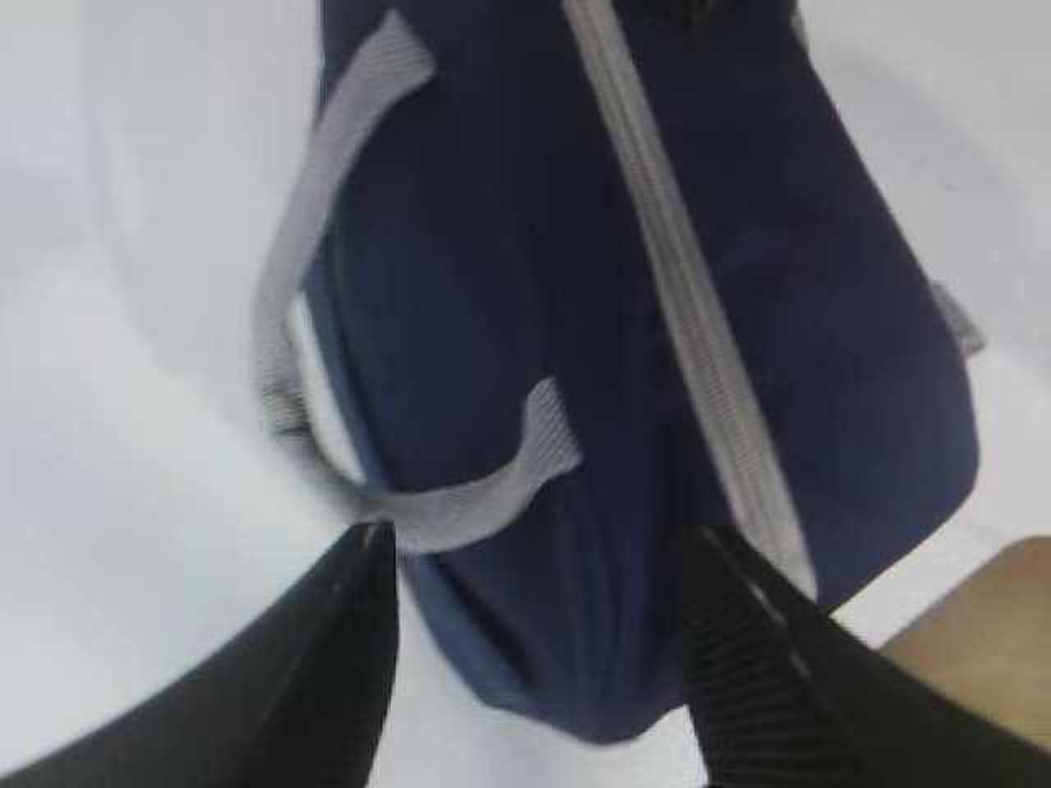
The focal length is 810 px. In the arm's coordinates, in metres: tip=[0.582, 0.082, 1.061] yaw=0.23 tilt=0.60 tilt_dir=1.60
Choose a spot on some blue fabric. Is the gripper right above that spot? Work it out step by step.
Blue fabric: at (457, 184)
Spot straight below the gripper: (455, 558)
Error right in the picture ≈ -0.011 m
Error up in the picture ≈ 0.096 m
Picture right, in the arm's axes = (cos(yaw), sin(yaw)) = (cos(0.23), sin(0.23)) = (0.974, 0.228)
Picture up, in the arm's axes = (-sin(yaw), cos(yaw)) = (-0.228, 0.974)
Move = error right × picture right + error up × picture up = -0.011 × (0.974, 0.228) + 0.096 × (-0.228, 0.974) = (-0.033, 0.091) m
Goal = tip + move = (0.582, 0.082) + (-0.033, 0.091) = (0.549, 0.173) m
Length of the move = √((-0.033)² + 0.091²) = 0.097 m
Lined up (within 0.02 m)? 0.097 ≥ 0.02, so no
